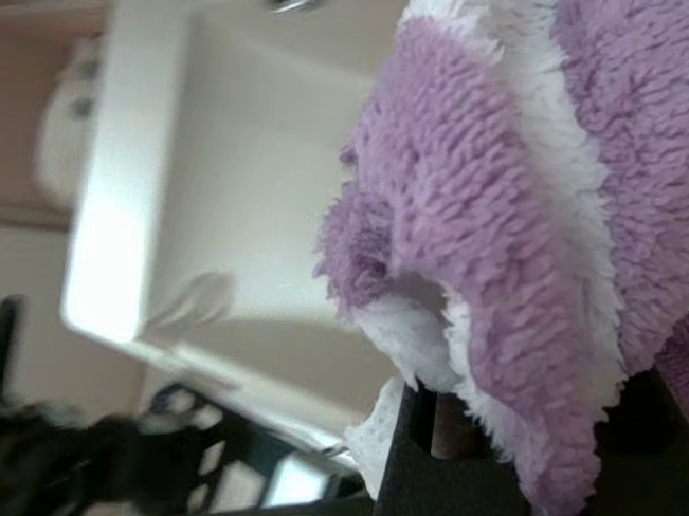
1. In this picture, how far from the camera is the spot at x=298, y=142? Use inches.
about 28.0 inches
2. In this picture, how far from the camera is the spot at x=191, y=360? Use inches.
about 25.3 inches
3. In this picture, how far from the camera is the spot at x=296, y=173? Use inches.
about 27.8 inches
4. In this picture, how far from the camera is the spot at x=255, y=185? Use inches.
about 28.0 inches
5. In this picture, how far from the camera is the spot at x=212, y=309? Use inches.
about 27.7 inches
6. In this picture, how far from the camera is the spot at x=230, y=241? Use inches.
about 27.9 inches
